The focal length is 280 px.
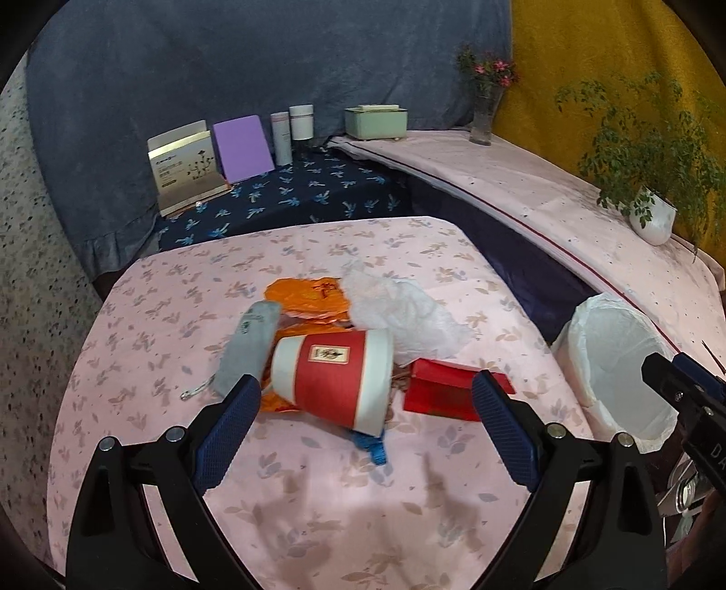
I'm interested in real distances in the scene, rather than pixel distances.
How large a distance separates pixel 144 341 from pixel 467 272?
46.8cm

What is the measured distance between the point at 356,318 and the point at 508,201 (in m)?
0.44

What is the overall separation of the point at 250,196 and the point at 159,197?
306 mm

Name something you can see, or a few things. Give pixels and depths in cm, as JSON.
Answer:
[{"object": "crumpled orange wrapper", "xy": [308, 295], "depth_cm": 28.7}, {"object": "grey sachet", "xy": [249, 349], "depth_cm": 22.8}, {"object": "pink floral tabletop", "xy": [149, 313], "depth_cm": 33.1}, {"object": "red envelope", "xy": [447, 390], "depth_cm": 21.0}]

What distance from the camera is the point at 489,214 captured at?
516 mm

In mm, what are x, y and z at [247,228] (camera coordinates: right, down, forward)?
(-262, -150, 575)

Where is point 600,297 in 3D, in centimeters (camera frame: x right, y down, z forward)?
(36.4, 0.5, 31.4)

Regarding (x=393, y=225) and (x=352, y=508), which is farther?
(x=393, y=225)

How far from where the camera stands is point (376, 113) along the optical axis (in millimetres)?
765

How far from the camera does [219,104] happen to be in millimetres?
660

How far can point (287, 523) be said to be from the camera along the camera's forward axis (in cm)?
16.4

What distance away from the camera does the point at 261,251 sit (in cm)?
42.1

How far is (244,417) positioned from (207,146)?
904 millimetres

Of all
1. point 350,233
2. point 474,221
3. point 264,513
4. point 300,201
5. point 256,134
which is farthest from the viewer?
point 256,134

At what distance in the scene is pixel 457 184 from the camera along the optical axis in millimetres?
565

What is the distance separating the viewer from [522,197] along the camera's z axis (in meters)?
0.54

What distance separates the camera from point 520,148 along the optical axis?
97.1cm

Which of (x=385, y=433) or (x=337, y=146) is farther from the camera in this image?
(x=337, y=146)
